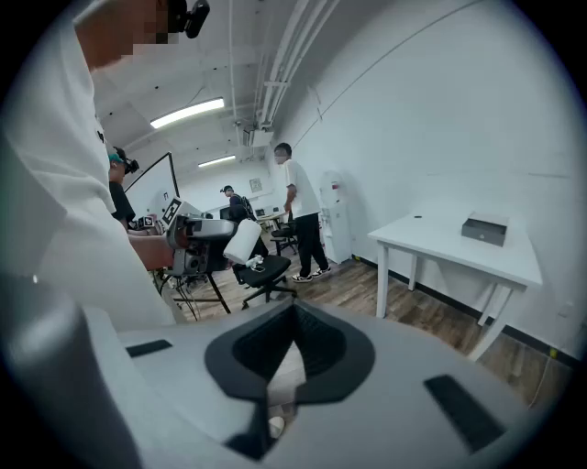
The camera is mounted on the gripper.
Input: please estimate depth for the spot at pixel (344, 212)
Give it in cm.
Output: About 168.6 centimeters.
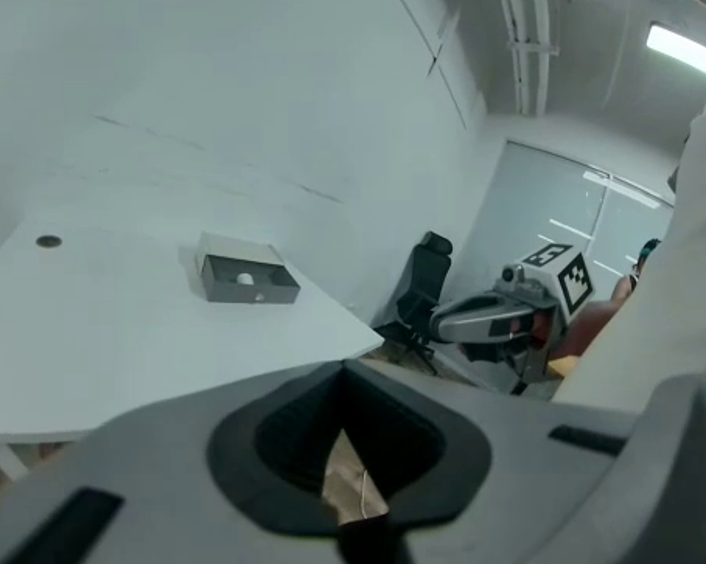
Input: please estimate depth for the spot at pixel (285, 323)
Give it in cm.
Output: About 52.1 centimeters.
